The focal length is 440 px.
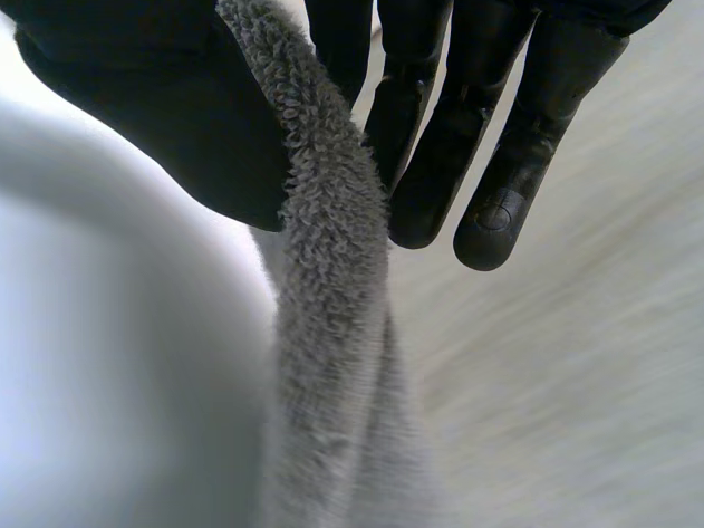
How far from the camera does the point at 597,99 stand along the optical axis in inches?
24.05

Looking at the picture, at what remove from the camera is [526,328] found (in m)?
0.57

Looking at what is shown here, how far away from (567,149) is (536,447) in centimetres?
39.7

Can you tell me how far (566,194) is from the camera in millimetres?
594

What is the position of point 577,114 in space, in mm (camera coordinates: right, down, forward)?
(320, -212, 619)

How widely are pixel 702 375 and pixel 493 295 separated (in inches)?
9.33

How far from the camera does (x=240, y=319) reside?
0.55 metres

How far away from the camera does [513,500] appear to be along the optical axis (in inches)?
20.41

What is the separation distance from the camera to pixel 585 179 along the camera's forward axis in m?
0.59

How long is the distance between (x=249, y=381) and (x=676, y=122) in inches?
24.25

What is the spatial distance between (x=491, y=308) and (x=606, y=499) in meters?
0.24

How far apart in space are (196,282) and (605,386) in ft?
1.63

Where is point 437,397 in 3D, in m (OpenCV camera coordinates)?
(0.116, 0.180, 0.595)

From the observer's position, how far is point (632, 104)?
0.59 m

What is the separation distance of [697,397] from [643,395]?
4.8 cm

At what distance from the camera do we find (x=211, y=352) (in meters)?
0.47

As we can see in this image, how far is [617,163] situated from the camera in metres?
0.57

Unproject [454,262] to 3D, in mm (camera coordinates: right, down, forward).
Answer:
(149, -2, 640)
